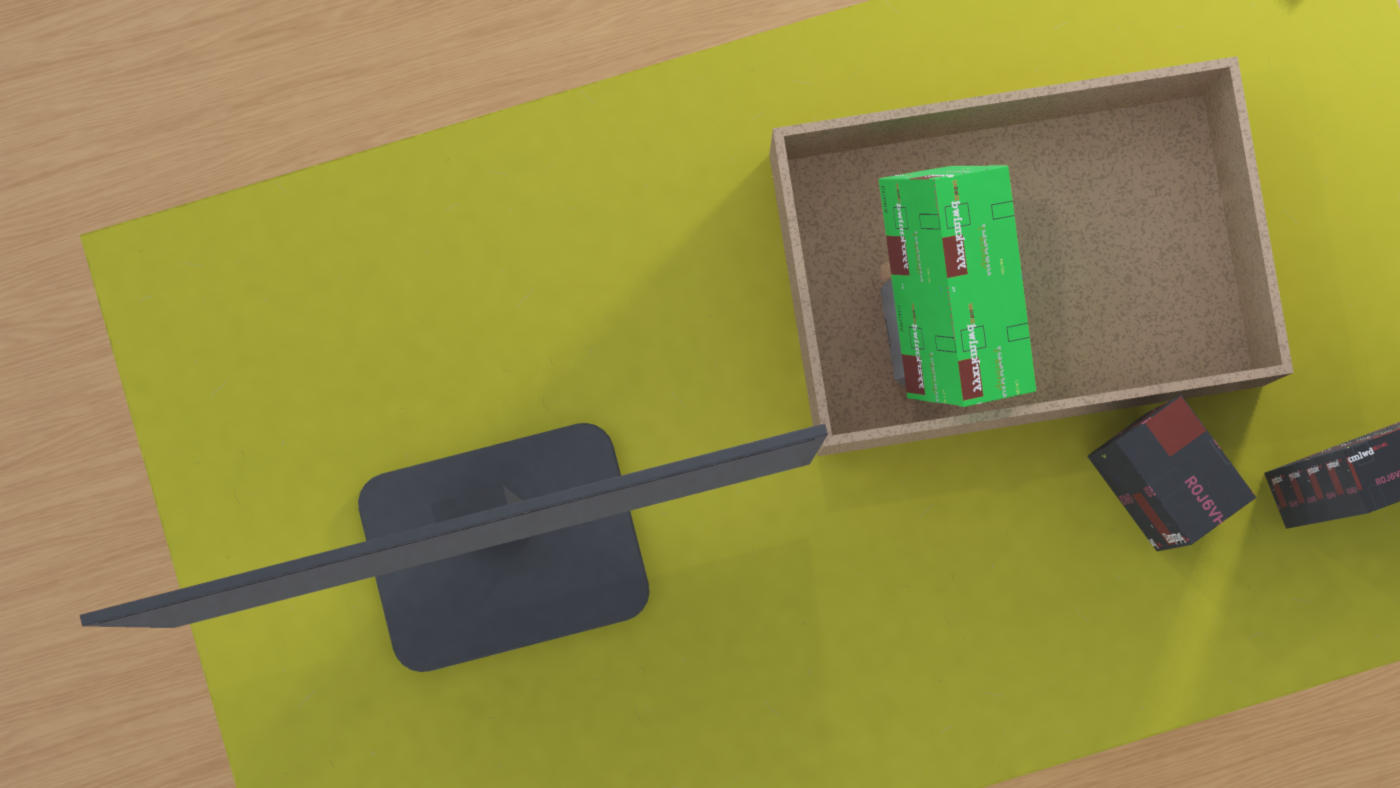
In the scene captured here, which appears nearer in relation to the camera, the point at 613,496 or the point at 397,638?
the point at 613,496

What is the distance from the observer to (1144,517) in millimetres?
2239

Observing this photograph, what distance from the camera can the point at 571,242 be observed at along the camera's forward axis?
7.599ft

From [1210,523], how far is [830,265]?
15.72 inches

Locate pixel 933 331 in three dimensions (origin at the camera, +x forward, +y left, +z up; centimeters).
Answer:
(216.0, -18.4, 4.9)

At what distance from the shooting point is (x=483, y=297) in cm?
231.2

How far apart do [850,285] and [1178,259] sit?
0.278 m

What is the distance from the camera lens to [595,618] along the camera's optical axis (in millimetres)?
2278

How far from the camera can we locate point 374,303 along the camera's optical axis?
231.2 centimetres

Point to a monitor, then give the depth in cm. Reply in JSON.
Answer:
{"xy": [496, 578], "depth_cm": 228.1}

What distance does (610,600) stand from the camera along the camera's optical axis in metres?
2.279

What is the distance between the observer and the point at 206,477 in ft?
7.542

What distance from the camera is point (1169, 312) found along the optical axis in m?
2.307

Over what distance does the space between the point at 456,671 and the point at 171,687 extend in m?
0.760

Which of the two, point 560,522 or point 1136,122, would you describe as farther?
point 1136,122

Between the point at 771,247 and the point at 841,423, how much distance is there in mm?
161

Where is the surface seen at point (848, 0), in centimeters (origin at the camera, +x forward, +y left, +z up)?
(301.1, -16.4, 43.3)

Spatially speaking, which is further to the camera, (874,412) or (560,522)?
(874,412)
